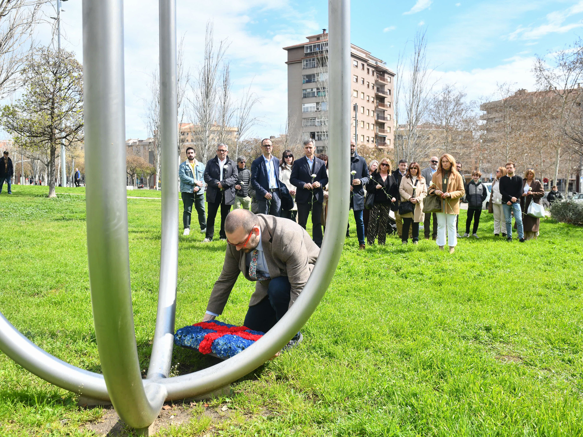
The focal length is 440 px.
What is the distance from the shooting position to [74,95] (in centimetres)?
1939

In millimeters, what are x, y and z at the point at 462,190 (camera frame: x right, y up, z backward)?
(3622, 597, -9296)

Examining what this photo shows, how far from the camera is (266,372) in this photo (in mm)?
3642

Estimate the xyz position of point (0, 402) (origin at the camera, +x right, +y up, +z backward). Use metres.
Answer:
(-1.99, -1.26, -2.96)

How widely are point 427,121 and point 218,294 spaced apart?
4556 cm

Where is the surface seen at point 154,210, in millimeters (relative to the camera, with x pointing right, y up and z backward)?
(-5662, 332, -17986)

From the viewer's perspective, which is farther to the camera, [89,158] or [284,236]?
[284,236]

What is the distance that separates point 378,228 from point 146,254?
533 centimetres

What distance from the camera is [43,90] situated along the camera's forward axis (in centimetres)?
1884

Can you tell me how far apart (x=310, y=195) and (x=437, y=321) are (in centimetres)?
453

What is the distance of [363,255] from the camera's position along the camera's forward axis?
8901 mm

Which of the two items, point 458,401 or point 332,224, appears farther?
point 458,401

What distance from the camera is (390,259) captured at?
27.9 ft

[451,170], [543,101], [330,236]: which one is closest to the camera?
[330,236]

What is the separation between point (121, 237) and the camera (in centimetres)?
187

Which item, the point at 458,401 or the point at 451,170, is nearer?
the point at 458,401

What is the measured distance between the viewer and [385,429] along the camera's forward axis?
9.11 ft

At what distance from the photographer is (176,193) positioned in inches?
151

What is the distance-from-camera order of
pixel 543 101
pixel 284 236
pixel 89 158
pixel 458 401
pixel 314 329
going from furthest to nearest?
1. pixel 543 101
2. pixel 314 329
3. pixel 284 236
4. pixel 458 401
5. pixel 89 158

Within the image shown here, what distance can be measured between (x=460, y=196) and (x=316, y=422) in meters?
7.30

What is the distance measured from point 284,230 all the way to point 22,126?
1988 centimetres

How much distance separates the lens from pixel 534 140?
34385 millimetres

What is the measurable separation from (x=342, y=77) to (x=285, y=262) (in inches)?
73.1
